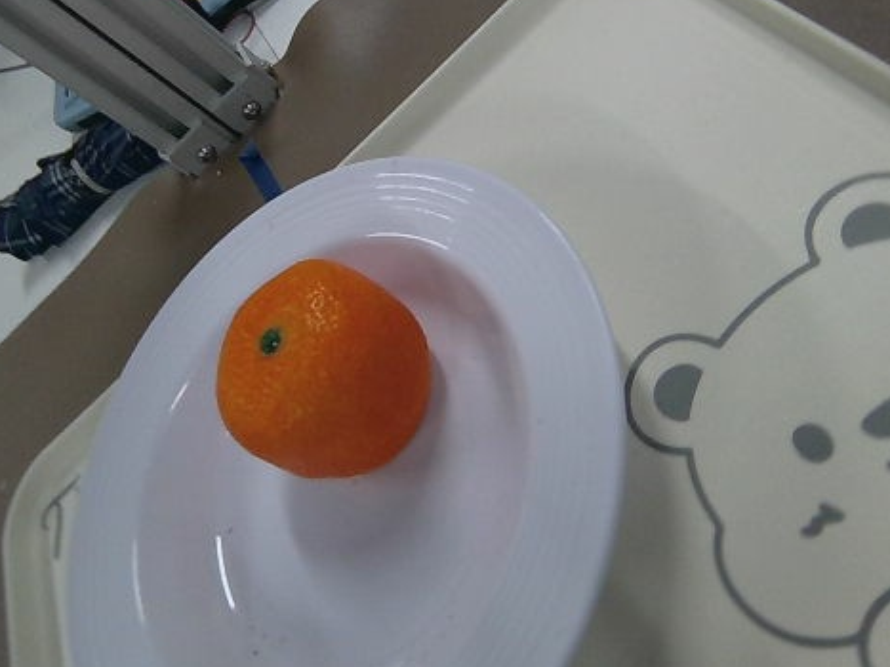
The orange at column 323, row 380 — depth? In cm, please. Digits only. 26.8
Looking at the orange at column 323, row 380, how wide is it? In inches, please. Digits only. 2.8
